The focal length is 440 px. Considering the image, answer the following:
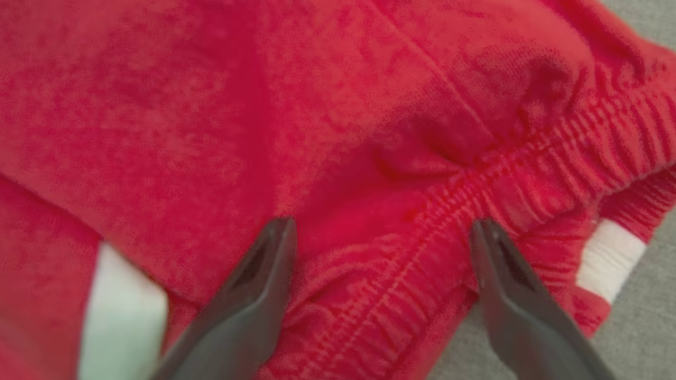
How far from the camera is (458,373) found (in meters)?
0.112

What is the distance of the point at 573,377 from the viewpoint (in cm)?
6.4

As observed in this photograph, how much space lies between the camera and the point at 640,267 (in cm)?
12.0

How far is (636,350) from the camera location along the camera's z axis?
4.29 inches

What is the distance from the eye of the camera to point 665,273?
0.388ft

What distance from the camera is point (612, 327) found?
0.369ft
